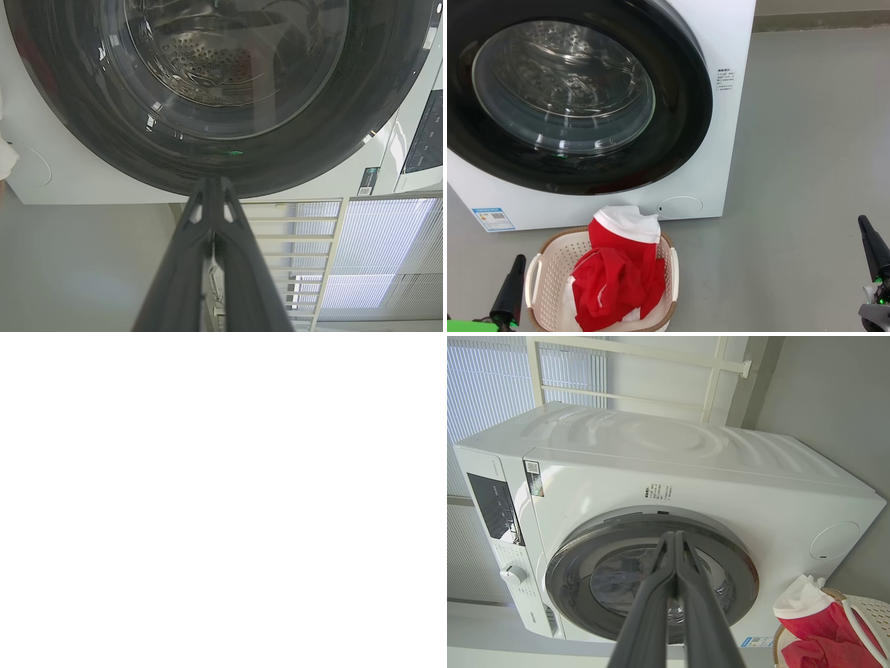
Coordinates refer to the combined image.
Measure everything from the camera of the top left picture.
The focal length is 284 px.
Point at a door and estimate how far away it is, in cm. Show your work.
Position in the image: (72, 110)
Endpoints: (28, 66), (421, 66)
Span in the image = 421 - 28 = 393 px
Actual span ≈ 43.8 cm
Depth = focal length × actual span / span in the image = 284 × 43.8 / 393 = 31.7 cm
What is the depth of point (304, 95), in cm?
35.9
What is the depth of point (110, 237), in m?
0.904
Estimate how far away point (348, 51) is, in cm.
31.7
